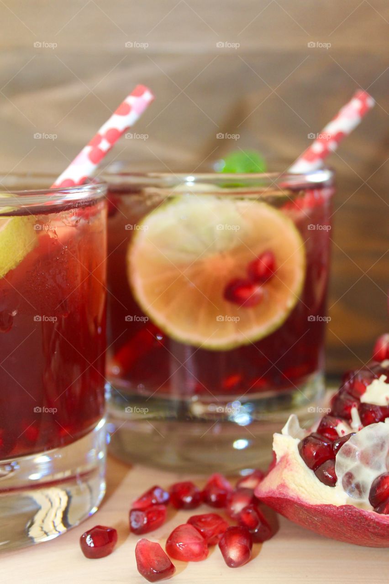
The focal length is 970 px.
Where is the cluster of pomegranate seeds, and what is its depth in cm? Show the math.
Pixel: (253, 281)
Edge pixels: (233, 303), (273, 253)
Apparent span = √((273 - 233)² + (303 - 253)²) = 64 px
Actual span ≈ 2.0 cm
Depth = focal length × actual span / apparent span = 970 × 2.0 / 64 = 30.3 cm
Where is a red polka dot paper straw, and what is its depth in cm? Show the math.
Pixel: (106, 138)
Edge pixels: (57, 187), (148, 89)
Apparent span = √((148 - 57)² + (187 - 89)²) = 134 px
Actual span ≈ 4.1 cm
Depth = focal length × actual span / apparent span = 970 × 4.1 / 134 = 29.7 cm
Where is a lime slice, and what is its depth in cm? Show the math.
Pixel: (208, 264)
Edge pixels: (127, 266), (304, 271)
Apparent span = √((304 - 127)² + (271 - 266)²) = 177 px
Actual span ≈ 5.6 cm
Depth = focal length × actual span / apparent span = 970 × 5.6 / 177 = 30.7 cm
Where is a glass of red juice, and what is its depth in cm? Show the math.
Pixel: (215, 314)
Edge pixels: (189, 467), (238, 175)
Apparent span = √((238 - 189)² + (467 - 175)²) = 296 px
Actual span ≈ 9.6 cm
Depth = focal length × actual span / apparent span = 970 × 9.6 / 296 = 31.5 cm
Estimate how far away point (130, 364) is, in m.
0.323
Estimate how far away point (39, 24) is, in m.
0.364
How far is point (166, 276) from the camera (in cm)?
30.9
